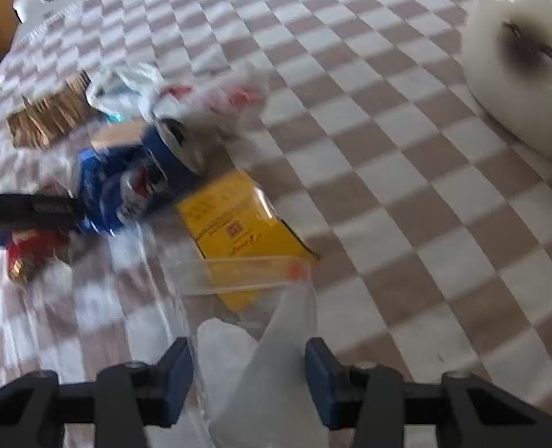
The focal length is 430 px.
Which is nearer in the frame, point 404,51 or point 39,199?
point 39,199

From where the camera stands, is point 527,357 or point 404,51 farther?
point 404,51

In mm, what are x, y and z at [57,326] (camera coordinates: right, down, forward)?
(-159, 74, 275)

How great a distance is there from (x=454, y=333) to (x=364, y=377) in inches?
5.80

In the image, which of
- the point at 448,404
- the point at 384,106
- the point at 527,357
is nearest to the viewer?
the point at 448,404

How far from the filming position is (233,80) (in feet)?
0.962

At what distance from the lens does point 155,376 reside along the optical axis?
9.7cm

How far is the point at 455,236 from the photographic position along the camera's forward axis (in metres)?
0.250

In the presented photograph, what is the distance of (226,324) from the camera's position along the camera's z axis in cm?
12.9

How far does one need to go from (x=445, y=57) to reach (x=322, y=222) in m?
0.211

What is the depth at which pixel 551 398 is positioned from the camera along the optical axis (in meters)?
0.180

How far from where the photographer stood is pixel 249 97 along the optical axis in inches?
11.43

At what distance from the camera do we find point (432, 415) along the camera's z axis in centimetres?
8.5

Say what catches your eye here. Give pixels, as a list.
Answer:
- clear plastic bag (250, 333)

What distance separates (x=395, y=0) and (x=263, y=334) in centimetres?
44.3

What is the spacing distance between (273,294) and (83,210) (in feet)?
0.674

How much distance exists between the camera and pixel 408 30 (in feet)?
1.270

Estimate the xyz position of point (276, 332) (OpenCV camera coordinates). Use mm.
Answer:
(0, 33, 126)
